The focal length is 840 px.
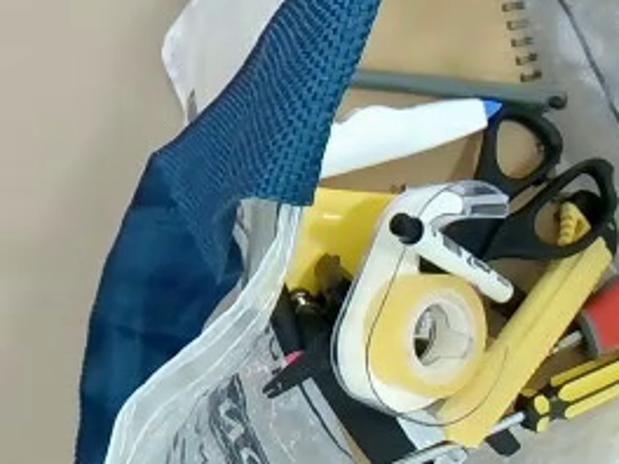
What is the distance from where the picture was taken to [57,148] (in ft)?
1.235

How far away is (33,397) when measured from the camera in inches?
14.44

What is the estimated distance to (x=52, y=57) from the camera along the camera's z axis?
379 millimetres

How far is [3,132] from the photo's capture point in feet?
1.221

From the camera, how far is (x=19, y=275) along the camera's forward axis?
1.211ft

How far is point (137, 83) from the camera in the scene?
386 millimetres

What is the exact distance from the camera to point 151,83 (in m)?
0.387

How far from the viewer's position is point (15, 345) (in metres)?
0.367

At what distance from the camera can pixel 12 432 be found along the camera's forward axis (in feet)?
1.193
